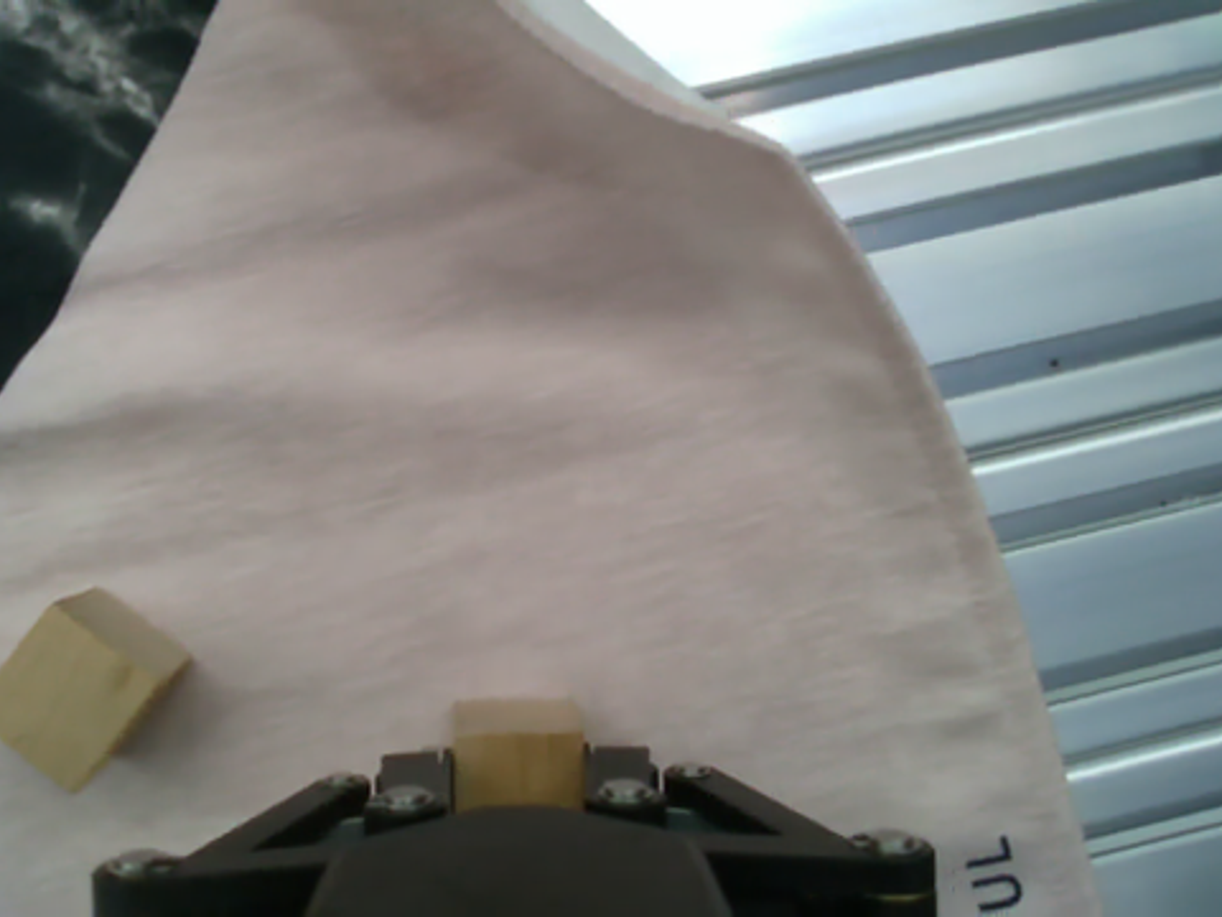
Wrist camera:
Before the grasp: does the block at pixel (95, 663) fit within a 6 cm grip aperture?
yes
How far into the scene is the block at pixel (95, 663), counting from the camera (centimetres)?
The camera is 24.9 cm from the block at pixel (95, 663).
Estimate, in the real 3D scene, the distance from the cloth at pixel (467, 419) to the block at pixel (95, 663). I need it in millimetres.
Somewhere around 99 mm.
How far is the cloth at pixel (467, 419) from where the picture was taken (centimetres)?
Around 27.9 cm.
